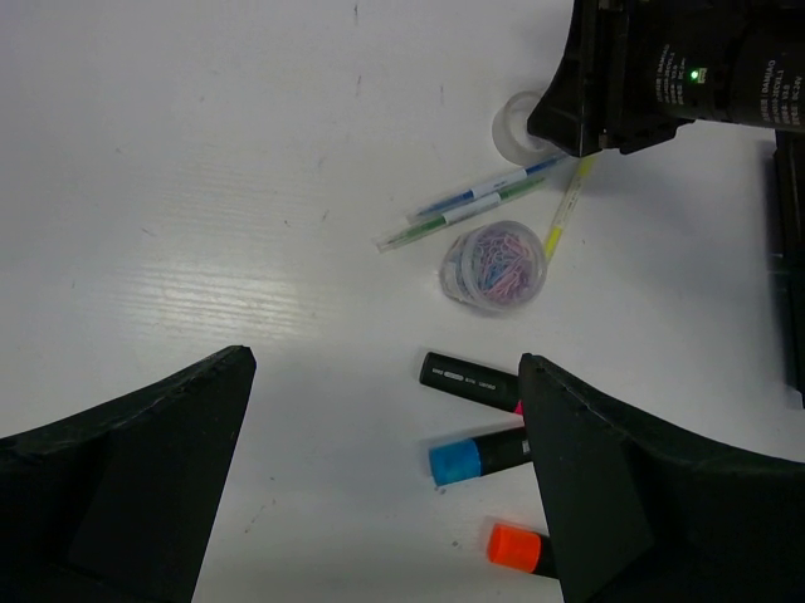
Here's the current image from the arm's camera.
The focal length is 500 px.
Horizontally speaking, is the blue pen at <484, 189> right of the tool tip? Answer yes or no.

yes

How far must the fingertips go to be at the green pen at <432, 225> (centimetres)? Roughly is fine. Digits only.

23

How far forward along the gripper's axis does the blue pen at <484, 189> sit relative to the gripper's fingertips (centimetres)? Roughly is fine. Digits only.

23

